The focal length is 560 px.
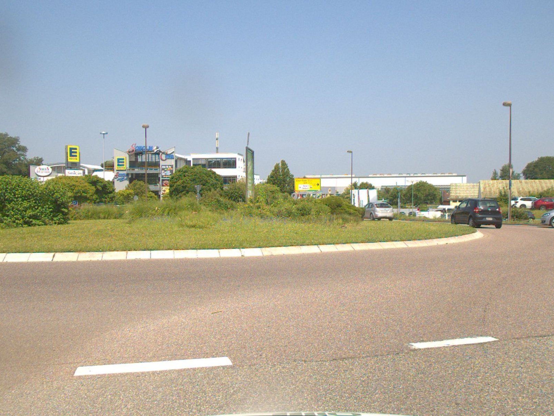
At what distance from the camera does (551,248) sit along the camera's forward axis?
15254 mm

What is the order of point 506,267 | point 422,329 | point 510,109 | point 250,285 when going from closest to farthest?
point 422,329, point 250,285, point 506,267, point 510,109

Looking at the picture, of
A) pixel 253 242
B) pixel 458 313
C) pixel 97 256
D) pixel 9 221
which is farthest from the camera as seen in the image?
pixel 9 221

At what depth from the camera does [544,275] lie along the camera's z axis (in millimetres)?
10322

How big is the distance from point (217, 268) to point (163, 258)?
191 centimetres

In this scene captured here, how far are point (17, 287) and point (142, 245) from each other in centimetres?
406

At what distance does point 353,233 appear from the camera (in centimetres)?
1680

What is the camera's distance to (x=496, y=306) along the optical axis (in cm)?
755

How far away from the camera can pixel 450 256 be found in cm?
1293

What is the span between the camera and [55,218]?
20629 mm

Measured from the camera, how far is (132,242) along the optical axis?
1373 centimetres

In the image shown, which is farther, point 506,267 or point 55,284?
point 506,267

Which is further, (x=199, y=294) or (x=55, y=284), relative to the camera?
(x=55, y=284)

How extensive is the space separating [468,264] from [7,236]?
41.4ft

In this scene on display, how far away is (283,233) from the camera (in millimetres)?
16242

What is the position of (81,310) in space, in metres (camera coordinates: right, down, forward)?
(-2.56, 1.28, 7.36)

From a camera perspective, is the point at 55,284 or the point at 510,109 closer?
the point at 55,284

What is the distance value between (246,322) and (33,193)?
15.8 metres

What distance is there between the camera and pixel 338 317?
692 centimetres

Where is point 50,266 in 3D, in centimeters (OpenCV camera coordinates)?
(-452, 110, 1124)

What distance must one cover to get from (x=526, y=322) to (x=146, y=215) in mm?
15605

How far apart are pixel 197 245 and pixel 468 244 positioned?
7.88m

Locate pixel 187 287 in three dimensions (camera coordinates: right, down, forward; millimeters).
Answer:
(-1414, 1200, 8844)
